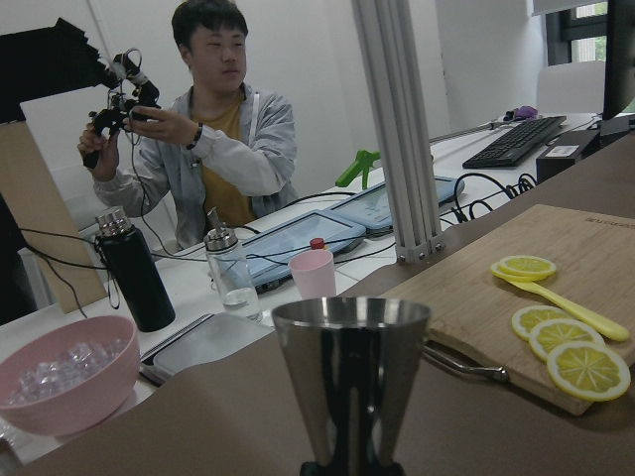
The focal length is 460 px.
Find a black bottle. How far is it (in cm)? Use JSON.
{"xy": [122, 245], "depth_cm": 75.9}
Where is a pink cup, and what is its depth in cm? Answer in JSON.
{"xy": [312, 267], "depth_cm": 79.2}
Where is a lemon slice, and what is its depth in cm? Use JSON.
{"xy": [587, 371], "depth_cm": 35.9}
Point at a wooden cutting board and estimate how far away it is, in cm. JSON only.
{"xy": [589, 245], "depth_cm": 54.0}
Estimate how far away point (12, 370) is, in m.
0.63
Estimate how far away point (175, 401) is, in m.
0.47
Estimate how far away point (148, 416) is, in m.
0.46
